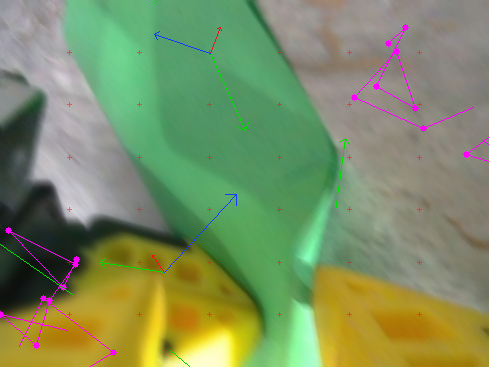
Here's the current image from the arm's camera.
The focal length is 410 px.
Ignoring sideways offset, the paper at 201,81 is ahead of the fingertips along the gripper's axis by two inches.
